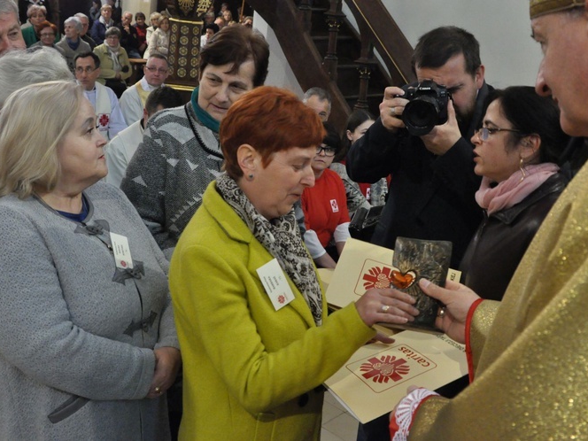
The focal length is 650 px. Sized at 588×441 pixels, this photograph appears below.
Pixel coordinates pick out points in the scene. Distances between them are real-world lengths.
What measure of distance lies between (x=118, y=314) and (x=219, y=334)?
0.39 metres

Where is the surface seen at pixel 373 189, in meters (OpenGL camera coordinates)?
(0.54, 0.21, -4.50)

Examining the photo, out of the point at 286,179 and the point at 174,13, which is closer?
the point at 286,179

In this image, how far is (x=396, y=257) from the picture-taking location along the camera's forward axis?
1554 millimetres

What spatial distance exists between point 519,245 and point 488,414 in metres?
1.21

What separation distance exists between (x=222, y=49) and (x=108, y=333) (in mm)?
1069

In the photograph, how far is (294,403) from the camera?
171cm

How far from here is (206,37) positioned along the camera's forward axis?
476 inches

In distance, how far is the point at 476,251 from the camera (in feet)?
6.95

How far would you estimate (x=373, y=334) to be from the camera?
5.15 ft

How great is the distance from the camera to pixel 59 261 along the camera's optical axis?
5.46ft

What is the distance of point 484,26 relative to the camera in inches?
207

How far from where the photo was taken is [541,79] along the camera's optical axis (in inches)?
48.3

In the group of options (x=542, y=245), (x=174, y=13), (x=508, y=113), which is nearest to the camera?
(x=542, y=245)

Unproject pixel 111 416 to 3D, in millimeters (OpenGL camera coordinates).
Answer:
(-502, -539, -1784)

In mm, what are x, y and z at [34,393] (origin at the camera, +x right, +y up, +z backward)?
(-686, -457, -1708)

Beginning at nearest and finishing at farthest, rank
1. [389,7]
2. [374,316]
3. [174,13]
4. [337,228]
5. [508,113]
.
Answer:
1. [374,316]
2. [508,113]
3. [337,228]
4. [389,7]
5. [174,13]

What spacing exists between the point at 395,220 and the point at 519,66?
10.2 feet

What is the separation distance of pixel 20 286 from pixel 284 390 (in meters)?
0.69

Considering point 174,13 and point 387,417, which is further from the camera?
point 174,13

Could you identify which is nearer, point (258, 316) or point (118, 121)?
point (258, 316)

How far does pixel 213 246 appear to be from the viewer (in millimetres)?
1559

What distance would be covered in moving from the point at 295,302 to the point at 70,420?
2.21 ft
